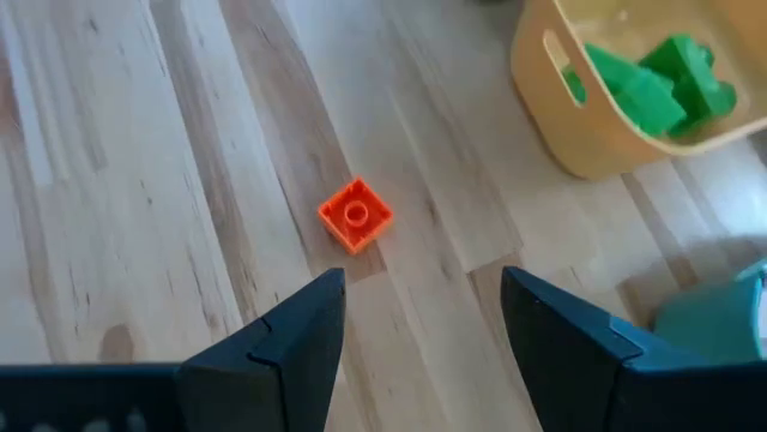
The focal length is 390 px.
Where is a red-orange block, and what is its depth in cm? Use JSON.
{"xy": [355, 215], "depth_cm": 22.4}
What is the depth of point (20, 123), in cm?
23.3
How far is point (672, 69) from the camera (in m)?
0.27
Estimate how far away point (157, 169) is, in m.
0.24
